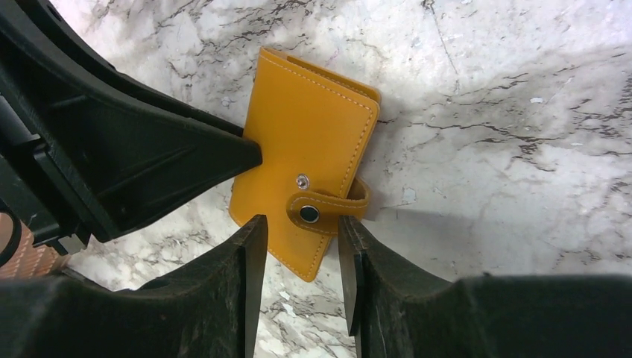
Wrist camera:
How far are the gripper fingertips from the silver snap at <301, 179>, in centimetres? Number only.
2.6

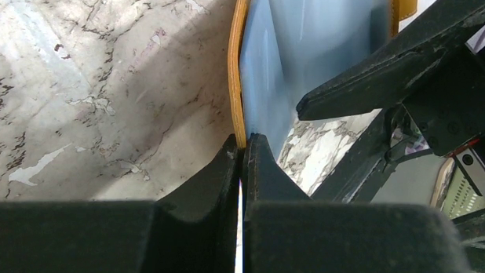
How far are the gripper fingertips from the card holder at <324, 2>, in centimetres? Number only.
7.6

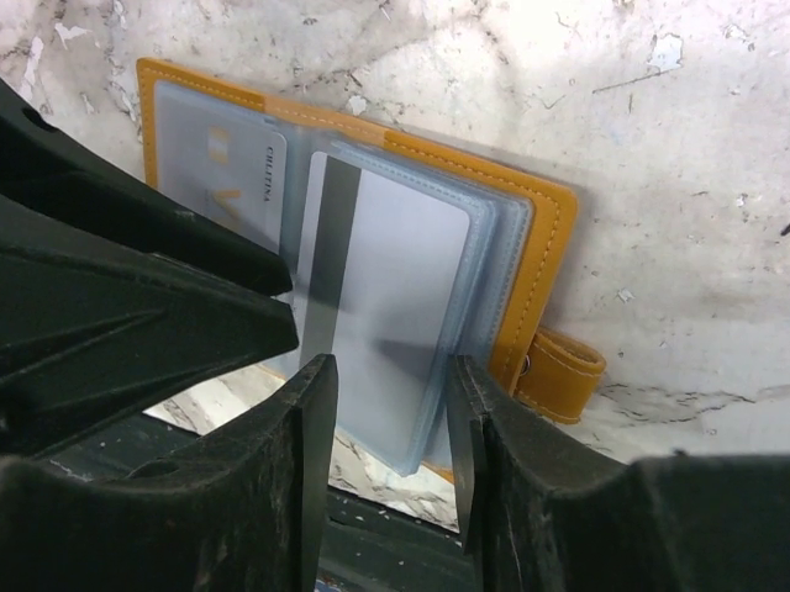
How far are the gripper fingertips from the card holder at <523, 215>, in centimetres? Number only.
5.4

